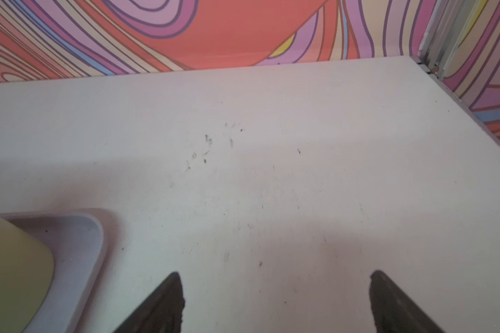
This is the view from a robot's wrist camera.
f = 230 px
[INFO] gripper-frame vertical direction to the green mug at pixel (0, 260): Down
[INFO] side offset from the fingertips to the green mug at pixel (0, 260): Left: 6.2 in
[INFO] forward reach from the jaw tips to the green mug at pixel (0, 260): 1.4 in
